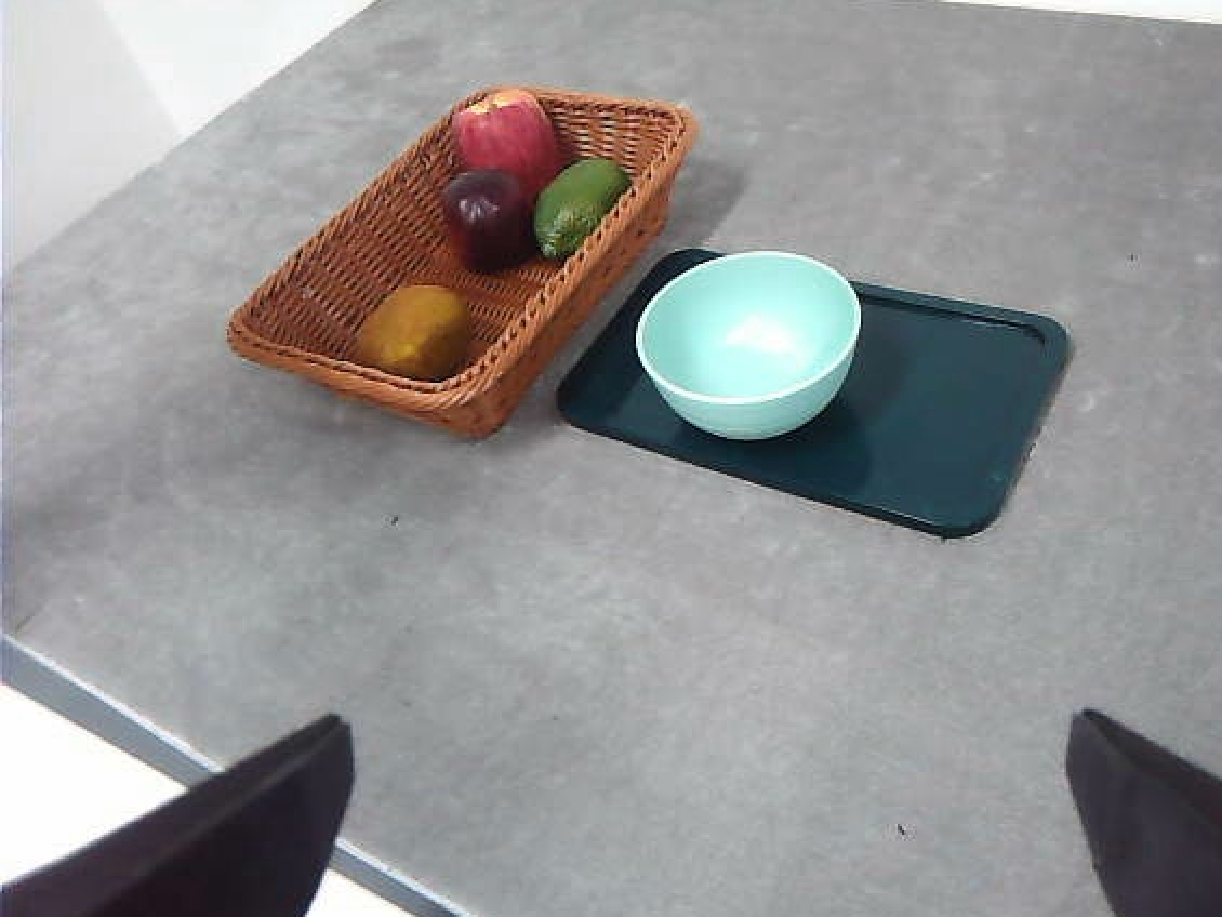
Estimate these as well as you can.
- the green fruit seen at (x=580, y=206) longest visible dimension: 75mm
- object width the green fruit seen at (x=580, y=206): 42mm
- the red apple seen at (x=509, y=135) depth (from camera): 651mm
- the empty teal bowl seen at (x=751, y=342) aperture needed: 120mm
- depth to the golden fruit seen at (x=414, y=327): 567mm
